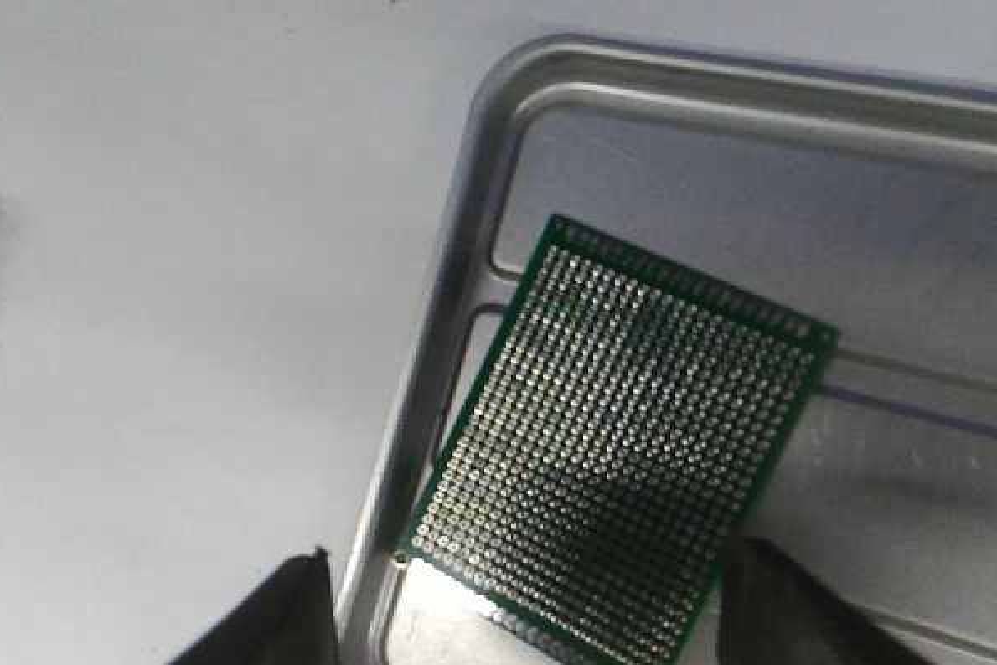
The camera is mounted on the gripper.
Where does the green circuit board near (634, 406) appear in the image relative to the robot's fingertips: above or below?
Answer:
Above.
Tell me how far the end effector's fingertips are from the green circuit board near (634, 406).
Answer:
About 5.6 cm.
